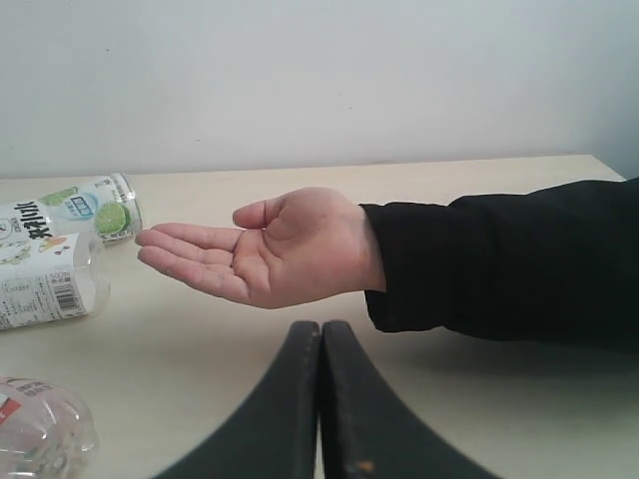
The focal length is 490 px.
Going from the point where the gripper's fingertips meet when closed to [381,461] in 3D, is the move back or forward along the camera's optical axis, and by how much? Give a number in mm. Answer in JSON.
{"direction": "back", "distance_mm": 56}

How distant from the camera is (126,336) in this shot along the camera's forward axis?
408mm

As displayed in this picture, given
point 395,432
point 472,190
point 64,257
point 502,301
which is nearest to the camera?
point 395,432

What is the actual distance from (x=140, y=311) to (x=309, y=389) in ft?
1.261

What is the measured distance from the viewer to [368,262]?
0.930ft

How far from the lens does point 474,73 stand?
2.156 ft

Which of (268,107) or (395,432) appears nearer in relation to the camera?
(395,432)

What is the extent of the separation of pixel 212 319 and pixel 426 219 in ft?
0.729

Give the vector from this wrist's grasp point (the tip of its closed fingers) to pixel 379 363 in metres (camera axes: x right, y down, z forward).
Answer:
(0.046, 0.076, 0.258)

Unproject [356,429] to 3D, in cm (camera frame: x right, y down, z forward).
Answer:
(0.6, 3.1, 7.3)

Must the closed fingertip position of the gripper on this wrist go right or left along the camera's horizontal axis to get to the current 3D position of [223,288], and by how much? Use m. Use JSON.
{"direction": "left", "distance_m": 0.057}

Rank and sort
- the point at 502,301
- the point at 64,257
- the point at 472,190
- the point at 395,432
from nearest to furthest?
the point at 395,432 → the point at 502,301 → the point at 64,257 → the point at 472,190

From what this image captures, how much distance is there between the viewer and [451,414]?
0.339 metres

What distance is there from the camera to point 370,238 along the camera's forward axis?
0.287 meters

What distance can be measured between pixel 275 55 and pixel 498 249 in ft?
1.433

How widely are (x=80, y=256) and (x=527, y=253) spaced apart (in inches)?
13.74

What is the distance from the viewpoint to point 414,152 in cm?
71.7

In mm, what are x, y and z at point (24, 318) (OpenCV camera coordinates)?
(-239, 80, 404)

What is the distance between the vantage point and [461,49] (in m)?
0.638

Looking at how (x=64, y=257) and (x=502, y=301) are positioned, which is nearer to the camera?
(x=502, y=301)

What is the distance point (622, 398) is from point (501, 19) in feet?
1.529

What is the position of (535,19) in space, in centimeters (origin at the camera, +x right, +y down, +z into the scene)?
(27.3, -25.4, 62.5)

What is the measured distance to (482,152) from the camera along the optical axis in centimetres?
72.7

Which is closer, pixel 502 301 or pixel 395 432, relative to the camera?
pixel 395 432

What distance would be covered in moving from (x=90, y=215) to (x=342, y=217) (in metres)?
0.283

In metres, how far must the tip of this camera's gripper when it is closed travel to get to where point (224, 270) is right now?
0.186

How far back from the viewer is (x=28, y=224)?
1.431 ft
